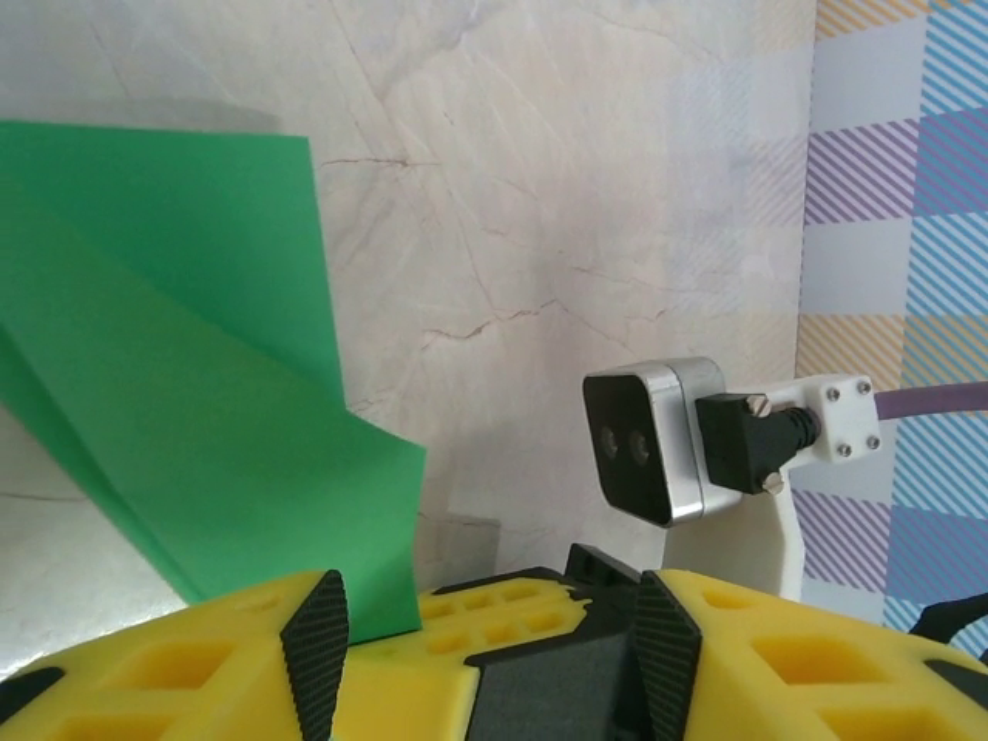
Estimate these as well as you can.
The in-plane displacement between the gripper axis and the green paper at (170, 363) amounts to 6.0 centimetres to the left and 2.4 centimetres up.
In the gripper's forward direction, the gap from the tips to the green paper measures 3.4 centimetres.
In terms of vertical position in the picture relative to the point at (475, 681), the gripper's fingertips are further up.
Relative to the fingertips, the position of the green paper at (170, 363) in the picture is higher.
